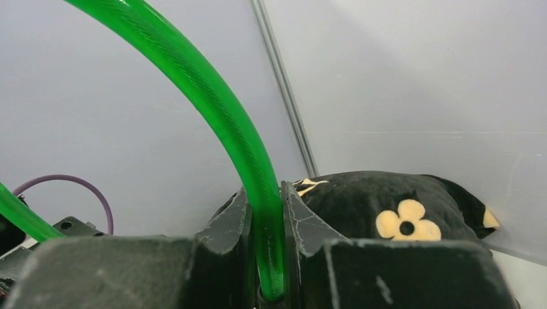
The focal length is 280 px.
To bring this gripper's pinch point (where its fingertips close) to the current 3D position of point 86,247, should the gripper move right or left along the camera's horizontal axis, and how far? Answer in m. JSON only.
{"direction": "left", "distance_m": 0.021}

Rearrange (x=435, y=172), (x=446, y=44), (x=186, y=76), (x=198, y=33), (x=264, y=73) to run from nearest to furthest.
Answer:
(x=186, y=76)
(x=446, y=44)
(x=435, y=172)
(x=198, y=33)
(x=264, y=73)

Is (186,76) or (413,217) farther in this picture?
(413,217)

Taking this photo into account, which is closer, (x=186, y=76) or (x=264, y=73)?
(x=186, y=76)

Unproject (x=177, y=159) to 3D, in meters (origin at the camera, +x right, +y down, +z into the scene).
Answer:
(-0.261, 0.012, 0.766)

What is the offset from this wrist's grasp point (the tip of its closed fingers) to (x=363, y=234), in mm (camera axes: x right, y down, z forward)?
(150, 112, 301)

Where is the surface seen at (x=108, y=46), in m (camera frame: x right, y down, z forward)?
(-0.390, -0.261, 0.661)

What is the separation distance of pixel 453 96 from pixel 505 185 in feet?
0.625

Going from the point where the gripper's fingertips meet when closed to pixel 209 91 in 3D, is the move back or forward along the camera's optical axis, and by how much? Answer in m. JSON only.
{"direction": "back", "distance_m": 0.071}

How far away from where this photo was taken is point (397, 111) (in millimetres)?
630

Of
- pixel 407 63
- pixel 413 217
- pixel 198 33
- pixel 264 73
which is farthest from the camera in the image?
pixel 264 73

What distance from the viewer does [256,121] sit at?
2.886ft

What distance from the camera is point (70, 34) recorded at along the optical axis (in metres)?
0.622

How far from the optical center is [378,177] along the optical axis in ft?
1.788

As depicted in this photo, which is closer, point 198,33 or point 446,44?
point 446,44

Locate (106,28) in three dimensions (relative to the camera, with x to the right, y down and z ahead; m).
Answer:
(-0.391, -0.301, 0.654)

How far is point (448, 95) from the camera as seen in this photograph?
526 mm

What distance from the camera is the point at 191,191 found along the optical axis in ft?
2.607

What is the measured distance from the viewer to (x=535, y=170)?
465 mm

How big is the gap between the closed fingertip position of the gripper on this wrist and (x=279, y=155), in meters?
0.784

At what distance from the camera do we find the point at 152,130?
2.386 feet

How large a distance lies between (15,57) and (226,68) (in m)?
0.469

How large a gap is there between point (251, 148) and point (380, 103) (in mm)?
639

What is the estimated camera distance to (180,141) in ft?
2.515

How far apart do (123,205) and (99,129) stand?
197 millimetres

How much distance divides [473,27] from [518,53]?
7.7cm

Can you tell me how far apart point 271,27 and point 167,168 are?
1.713 ft
